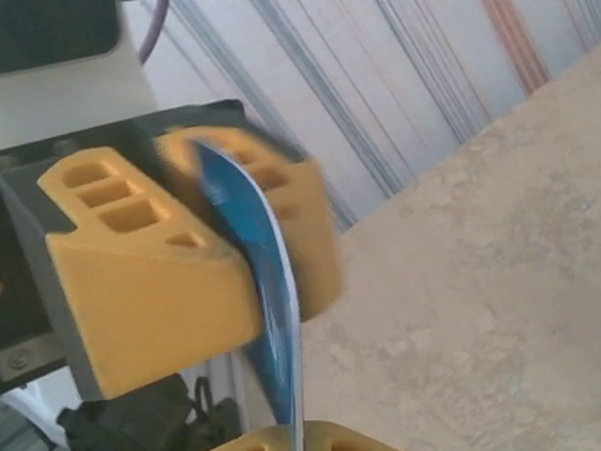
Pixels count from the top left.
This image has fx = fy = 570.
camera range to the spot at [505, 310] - 45 cm
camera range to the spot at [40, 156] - 15 cm
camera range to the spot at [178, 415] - 43 cm
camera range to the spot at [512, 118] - 65 cm
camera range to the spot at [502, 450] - 36 cm
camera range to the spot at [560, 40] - 72 cm
